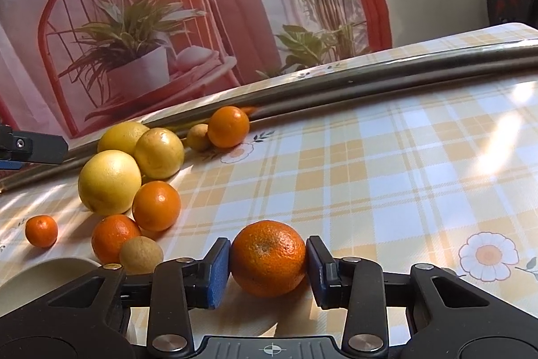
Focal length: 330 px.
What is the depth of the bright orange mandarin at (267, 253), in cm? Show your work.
True span ≈ 3.1 cm
Edge pixels: (267, 220), (267, 297)
Apparent span = 297 - 220 = 77 px
Depth = focal length * true span / apparent span = 330 * 3.1 / 77 = 13.3 cm
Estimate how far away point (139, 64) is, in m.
0.651
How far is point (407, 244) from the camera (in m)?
0.152
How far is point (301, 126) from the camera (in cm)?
28.7
